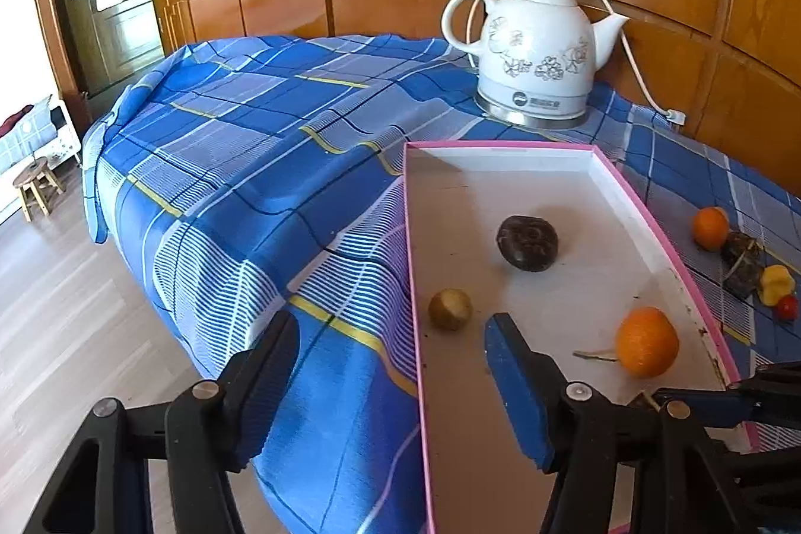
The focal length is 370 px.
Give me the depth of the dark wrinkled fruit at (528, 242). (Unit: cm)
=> Looks like 21.9 cm.
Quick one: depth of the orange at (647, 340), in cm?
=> Somewhere near 14.9 cm.
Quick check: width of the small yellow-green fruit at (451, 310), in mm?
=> I'd put it at 25 mm.
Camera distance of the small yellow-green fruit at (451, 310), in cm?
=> 18.9 cm, roughly.
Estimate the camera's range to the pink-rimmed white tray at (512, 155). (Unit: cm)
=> The depth is 31.4 cm.
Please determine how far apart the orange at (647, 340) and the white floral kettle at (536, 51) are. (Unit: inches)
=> They're about 12.4 in apart.
